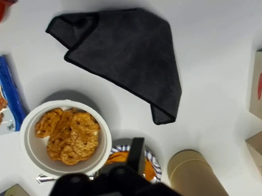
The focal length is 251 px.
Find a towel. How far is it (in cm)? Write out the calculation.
Pixel: (127, 55)
Edge pixels: (76, 13), (181, 86)
Size in the image = sqrt((181 - 76)**2 + (86 - 13)**2) = 128 px
Actual size ~ 22.6 cm
Distance from the camera = focal length * actual size / size in the image = 251 * 22.6 / 128 = 44.3 cm
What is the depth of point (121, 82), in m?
0.469
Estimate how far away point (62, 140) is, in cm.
47.0
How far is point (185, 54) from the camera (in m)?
0.491
